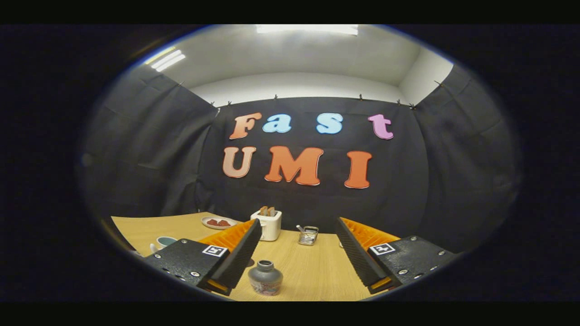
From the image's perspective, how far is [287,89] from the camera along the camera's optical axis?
1547 millimetres

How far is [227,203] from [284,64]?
6.604 feet

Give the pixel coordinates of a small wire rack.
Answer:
[308,235]

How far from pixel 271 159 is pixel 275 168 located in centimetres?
8.0

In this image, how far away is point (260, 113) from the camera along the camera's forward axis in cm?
116.6

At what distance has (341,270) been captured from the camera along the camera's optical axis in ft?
1.294

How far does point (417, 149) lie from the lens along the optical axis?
2.776 feet

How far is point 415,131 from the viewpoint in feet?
2.844

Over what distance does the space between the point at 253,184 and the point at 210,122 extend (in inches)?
34.03

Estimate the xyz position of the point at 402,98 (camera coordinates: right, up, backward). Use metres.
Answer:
(1.436, 1.069, -1.357)

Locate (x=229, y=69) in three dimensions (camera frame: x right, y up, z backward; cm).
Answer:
(-94.0, 165.6, -153.2)

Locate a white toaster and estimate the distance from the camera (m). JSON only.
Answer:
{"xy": [267, 223], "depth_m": 0.646}

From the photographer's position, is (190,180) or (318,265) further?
(190,180)

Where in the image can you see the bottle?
(265,277)

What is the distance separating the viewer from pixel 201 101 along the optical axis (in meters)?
1.070

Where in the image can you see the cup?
(164, 242)

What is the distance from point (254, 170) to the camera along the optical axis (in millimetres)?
1080

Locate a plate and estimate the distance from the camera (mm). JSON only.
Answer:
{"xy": [218, 222], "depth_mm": 815}

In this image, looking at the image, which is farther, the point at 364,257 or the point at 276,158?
the point at 276,158

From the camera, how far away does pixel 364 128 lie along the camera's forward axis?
965mm

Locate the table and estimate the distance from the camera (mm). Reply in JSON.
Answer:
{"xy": [312, 271], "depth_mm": 392}

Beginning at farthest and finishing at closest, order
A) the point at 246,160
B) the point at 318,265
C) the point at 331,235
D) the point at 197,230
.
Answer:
the point at 246,160, the point at 331,235, the point at 197,230, the point at 318,265

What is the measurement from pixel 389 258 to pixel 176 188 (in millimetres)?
1275
